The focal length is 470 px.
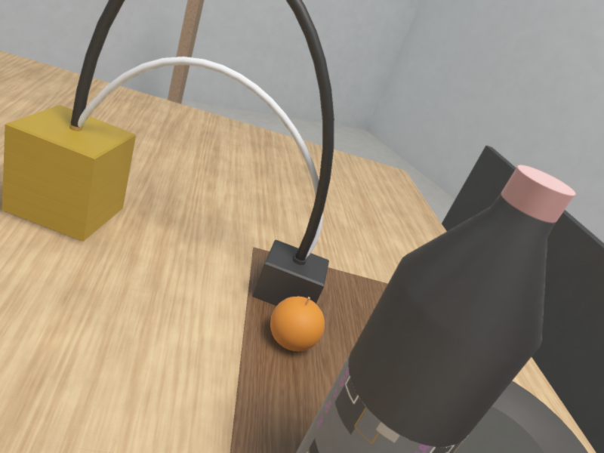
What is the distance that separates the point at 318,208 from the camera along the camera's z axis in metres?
0.53

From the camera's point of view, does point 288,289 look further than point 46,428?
Yes

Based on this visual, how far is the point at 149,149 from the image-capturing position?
0.83 m

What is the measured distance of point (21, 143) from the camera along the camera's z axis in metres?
0.51

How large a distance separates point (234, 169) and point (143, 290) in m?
0.40

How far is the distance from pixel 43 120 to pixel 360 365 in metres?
0.46

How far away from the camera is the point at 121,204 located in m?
0.63

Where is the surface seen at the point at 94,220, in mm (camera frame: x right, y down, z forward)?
(-249, -8, 565)

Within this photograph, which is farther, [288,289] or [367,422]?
[288,289]

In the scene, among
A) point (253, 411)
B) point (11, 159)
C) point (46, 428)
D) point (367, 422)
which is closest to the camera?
point (367, 422)

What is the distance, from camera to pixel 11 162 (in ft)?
1.72

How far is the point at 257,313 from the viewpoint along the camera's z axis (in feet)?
1.82

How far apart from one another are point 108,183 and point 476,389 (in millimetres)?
472

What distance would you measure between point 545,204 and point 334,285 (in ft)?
1.47

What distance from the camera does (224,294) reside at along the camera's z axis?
22.39 inches

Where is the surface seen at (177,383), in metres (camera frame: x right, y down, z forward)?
(-0.117, 0.147, 0.440)

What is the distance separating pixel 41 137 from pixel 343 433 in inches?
17.08

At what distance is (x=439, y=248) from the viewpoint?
0.843 ft

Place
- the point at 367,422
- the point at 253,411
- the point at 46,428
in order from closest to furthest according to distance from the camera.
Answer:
the point at 367,422 < the point at 46,428 < the point at 253,411

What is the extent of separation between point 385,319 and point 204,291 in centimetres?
33.5

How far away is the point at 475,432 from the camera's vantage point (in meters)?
0.51

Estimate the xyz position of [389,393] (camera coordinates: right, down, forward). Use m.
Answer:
(0.050, 0.095, 0.266)

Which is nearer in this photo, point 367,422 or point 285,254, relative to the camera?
point 367,422
